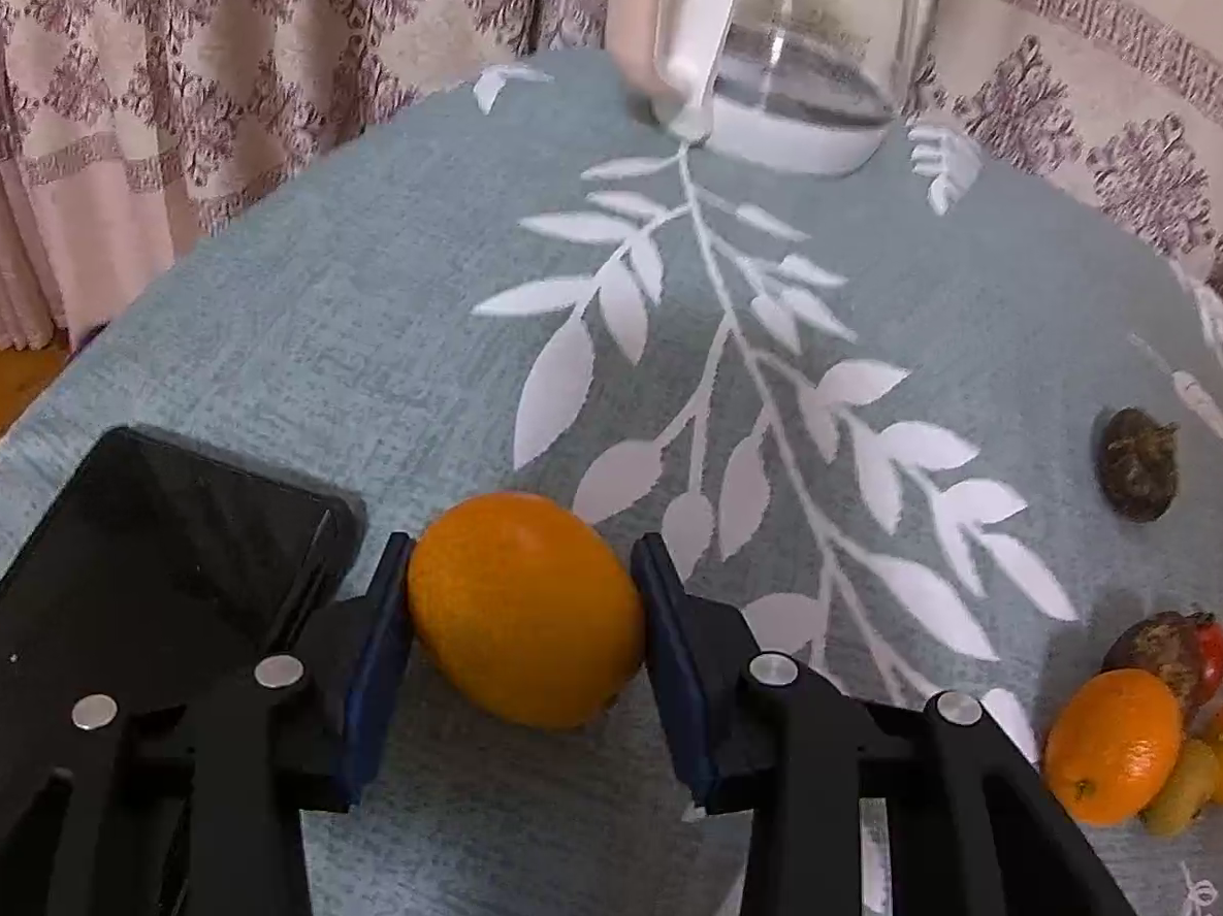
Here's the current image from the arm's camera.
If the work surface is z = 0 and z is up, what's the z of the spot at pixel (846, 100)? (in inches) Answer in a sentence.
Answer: Relative to the work surface, the height of the spot at pixel (846, 100) is 1.3 in.
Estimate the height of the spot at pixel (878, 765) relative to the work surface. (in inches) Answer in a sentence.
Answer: The spot at pixel (878, 765) is 2.2 in above the work surface.
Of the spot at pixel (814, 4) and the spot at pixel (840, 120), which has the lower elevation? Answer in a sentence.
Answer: The one that's lower is the spot at pixel (840, 120).
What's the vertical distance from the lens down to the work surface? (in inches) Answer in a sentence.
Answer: The camera is 5.0 in above the work surface.
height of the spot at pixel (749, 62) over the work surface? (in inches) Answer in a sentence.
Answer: The spot at pixel (749, 62) is 1.6 in above the work surface.
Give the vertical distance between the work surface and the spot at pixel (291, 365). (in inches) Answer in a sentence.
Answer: Relative to the work surface, the height of the spot at pixel (291, 365) is 0.0 in.
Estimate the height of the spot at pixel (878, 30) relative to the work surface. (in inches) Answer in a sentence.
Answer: Relative to the work surface, the height of the spot at pixel (878, 30) is 2.9 in.
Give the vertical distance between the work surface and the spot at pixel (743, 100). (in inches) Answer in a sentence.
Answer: Measured up from the work surface, the spot at pixel (743, 100) is at 0.9 in.
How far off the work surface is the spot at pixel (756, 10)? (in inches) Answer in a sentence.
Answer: The spot at pixel (756, 10) is 2.6 in above the work surface.
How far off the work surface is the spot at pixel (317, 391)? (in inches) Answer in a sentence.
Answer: Relative to the work surface, the height of the spot at pixel (317, 391) is 0.0 in.
